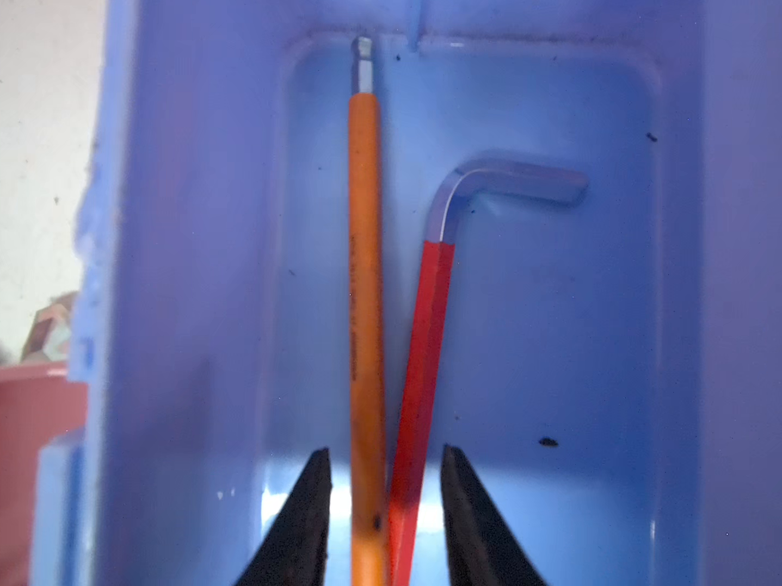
- Is the red hex key at pixel (430,319) located within 1cm of the gripper's pointing line? Reply YES or NO.
- NO
- Would the fingertips go beyond being level with the red hex key at pixel (430,319) if the gripper moved 4.8cm the way it points? Reply YES or NO.
- YES
- Considering only straight-line distance, is the orange hex key at pixel (364,274) more than 4.1cm from the gripper's fingertips? Reply YES or NO.
- YES
